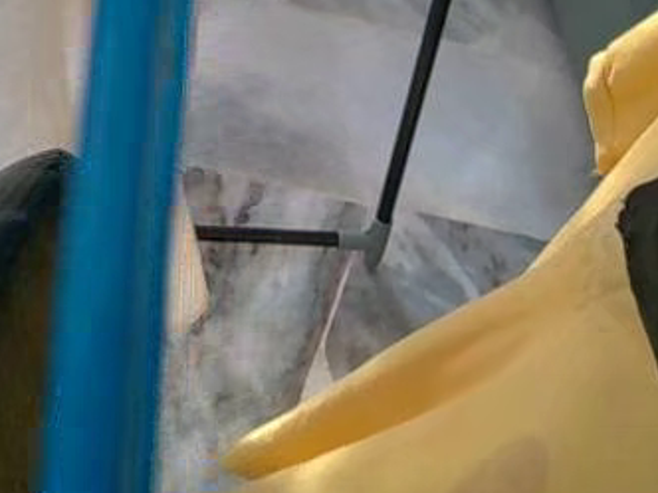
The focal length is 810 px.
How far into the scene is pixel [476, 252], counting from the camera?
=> Pixel [476, 252] sits about 40.4in away.
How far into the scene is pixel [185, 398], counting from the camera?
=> Pixel [185, 398] sits about 33.3in away.
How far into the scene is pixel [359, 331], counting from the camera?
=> Pixel [359, 331] sits about 36.8in away.
